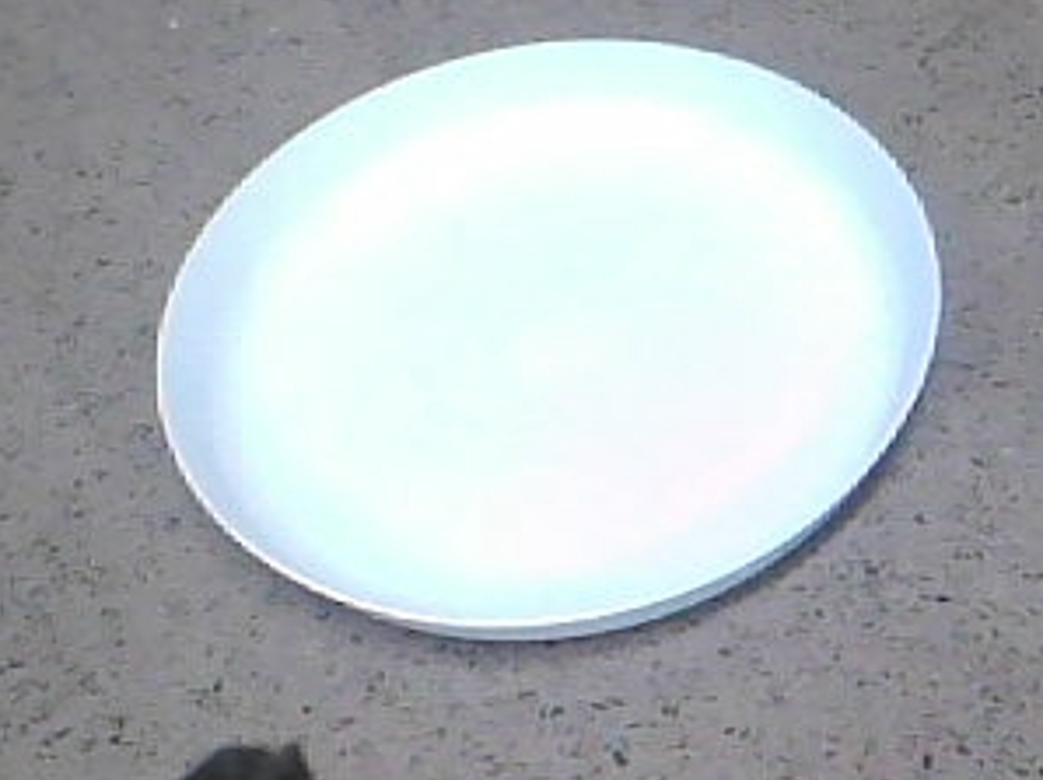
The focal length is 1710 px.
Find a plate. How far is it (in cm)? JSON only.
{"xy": [544, 341], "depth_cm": 41.6}
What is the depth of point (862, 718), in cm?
34.8
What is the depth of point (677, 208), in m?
0.440
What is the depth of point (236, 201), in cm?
43.1
